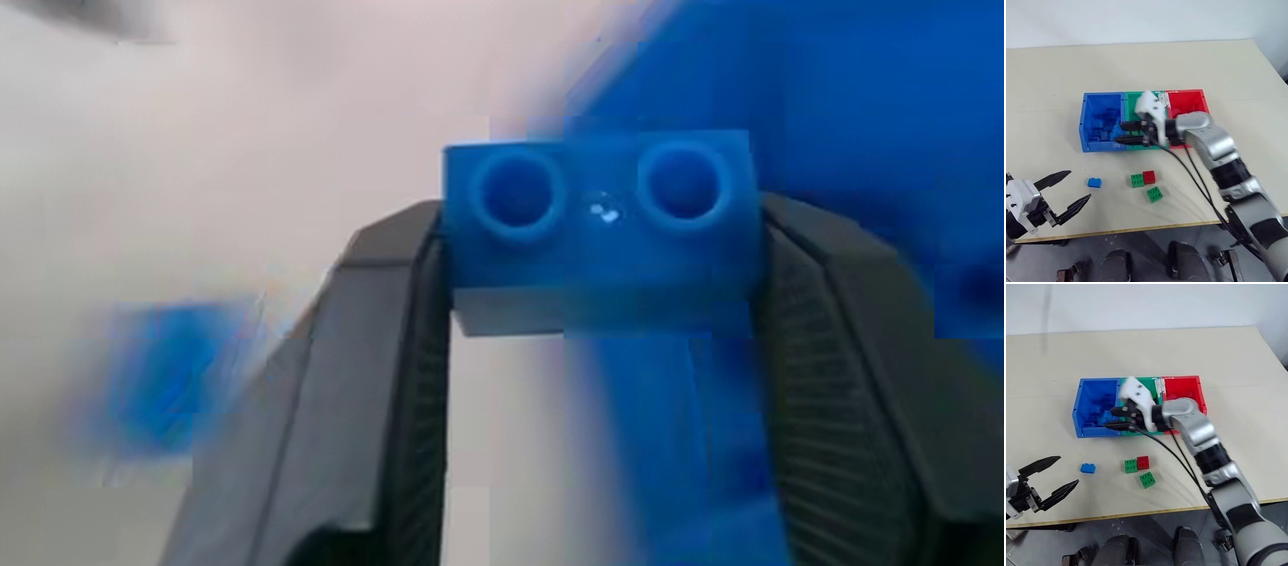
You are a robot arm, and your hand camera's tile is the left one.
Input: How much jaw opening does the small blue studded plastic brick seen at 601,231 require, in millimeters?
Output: It's about 31 mm across.
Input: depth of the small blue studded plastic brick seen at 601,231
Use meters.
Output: I'd estimate 0.092 m.
